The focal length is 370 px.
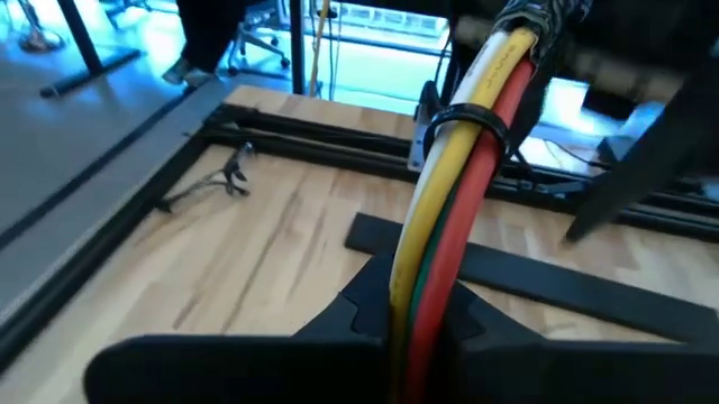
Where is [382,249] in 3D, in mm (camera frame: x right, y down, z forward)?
(21, 48, 397)

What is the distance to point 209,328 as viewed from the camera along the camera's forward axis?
1.053 ft

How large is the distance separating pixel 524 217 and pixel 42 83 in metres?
2.836

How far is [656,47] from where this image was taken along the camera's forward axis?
15.1 centimetres

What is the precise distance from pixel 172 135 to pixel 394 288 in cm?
214.7

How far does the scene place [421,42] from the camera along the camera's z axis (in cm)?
291.6

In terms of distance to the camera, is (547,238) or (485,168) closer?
(485,168)

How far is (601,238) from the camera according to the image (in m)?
0.449

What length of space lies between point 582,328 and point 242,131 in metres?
0.476

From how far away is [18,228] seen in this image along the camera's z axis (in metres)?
1.387

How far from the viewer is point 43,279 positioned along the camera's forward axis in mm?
322

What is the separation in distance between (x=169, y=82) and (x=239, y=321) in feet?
8.118

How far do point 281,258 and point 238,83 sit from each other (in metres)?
2.336

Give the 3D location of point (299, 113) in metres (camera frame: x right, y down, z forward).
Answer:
(-0.103, -0.150, 0.592)

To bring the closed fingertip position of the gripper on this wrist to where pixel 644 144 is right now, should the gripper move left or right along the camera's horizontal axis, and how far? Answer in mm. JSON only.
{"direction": "right", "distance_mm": 95}

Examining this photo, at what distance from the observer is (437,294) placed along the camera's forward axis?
6.9 cm

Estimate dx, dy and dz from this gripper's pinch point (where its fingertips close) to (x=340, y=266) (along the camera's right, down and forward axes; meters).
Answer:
(-0.033, 0.045, 0.275)

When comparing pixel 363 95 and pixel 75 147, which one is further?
pixel 363 95

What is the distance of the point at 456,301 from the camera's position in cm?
7.2

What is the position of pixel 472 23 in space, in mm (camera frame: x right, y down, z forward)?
(60, -100, 198)

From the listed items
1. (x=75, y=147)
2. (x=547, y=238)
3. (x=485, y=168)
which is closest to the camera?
(x=485, y=168)

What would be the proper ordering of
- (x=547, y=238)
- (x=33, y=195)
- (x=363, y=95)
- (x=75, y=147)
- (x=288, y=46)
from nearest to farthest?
(x=547, y=238) → (x=33, y=195) → (x=75, y=147) → (x=363, y=95) → (x=288, y=46)

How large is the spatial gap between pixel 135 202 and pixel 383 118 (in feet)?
1.249

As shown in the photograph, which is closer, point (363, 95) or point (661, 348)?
point (661, 348)

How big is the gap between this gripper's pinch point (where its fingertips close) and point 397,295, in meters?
0.037

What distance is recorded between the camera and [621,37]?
15.6cm

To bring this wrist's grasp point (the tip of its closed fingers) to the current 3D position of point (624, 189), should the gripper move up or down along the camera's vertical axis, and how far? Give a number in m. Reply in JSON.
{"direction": "up", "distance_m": 0.025}
